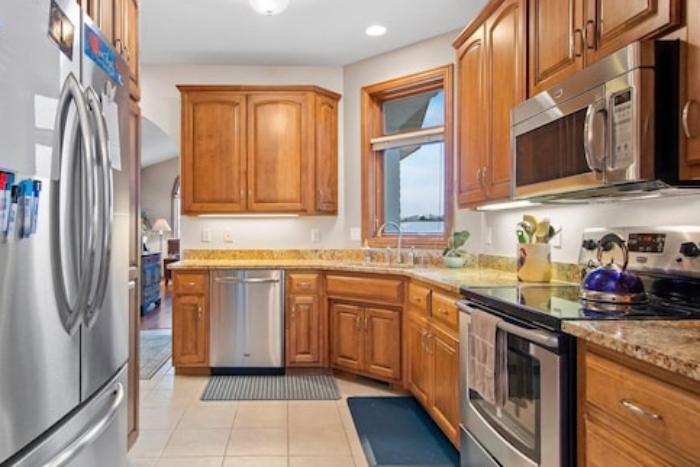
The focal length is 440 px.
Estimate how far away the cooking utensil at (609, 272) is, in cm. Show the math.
Edges: (613, 233), (613, 303)
Real size ≈ 24.4 cm
Size in pixels = 303 − 233 = 70 px
Distance = focal length × real size ÷ size in pixels = 440 × 24.4 ÷ 70 = 153.4 cm
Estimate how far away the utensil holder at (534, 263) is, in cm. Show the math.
Edges: (534, 242), (534, 282)
Real size ≈ 20.8 cm
Size in pixels = 282 − 242 = 40 px
Distance = focal length × real size ÷ size in pixels = 440 × 20.8 ÷ 40 = 228.8 cm
